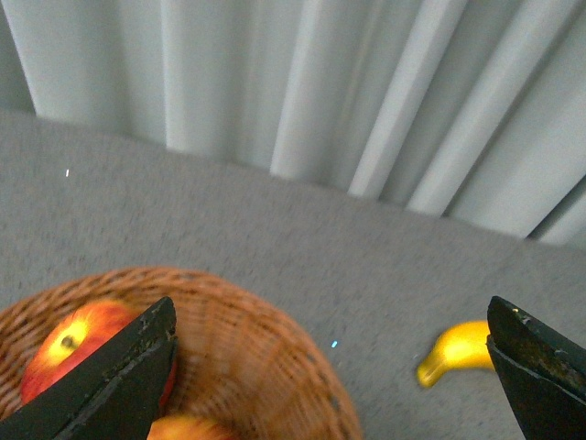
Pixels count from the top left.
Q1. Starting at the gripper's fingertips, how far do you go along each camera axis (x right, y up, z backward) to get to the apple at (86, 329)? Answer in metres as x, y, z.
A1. (-0.118, -0.034, -0.089)

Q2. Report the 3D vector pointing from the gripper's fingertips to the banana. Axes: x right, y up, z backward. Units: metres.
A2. (0.125, -0.087, -0.194)

